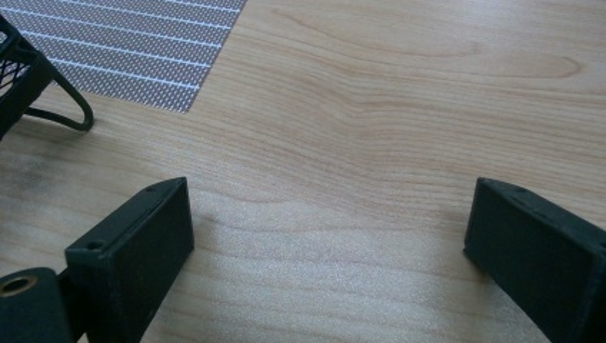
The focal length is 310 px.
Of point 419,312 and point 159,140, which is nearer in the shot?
point 419,312

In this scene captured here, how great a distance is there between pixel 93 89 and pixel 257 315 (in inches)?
4.46

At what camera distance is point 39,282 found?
0.173 ft

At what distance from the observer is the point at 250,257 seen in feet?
0.320

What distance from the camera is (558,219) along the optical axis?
63 mm

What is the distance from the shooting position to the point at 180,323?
89mm

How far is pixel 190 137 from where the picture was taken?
11.8 cm

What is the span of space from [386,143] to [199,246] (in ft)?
0.248

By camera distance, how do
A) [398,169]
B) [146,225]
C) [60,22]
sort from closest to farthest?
[146,225] < [398,169] < [60,22]

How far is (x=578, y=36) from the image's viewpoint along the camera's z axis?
14.4 cm

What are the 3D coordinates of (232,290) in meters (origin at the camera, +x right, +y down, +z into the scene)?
(-0.021, 0.036, 0.093)

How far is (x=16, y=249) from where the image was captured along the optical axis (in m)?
0.099

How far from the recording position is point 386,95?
128 millimetres

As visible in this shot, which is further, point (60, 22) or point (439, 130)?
point (60, 22)

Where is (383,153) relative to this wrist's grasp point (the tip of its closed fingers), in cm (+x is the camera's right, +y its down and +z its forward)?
(2.1, -1.3, 0.3)

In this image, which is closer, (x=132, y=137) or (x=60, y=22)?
(x=132, y=137)

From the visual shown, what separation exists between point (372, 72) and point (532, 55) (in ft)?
0.243

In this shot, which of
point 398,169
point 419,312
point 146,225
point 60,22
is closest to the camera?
point 146,225

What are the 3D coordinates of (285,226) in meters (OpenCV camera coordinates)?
(-0.006, 0.018, 0.102)

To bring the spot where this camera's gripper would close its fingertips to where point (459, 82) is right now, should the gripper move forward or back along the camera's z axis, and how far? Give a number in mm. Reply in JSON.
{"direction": "forward", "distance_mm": 19}

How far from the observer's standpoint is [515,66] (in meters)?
0.135

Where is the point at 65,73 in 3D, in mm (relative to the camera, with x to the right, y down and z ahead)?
(-103, -42, 133)

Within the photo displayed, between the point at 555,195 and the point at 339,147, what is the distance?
0.077 meters

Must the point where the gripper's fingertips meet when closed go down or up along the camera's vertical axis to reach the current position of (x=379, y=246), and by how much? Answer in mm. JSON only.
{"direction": "down", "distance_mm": 18}

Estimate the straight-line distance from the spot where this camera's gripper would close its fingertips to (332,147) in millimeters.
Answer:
16

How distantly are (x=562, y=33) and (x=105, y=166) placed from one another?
207 mm

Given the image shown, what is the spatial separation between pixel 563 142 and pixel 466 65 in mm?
49
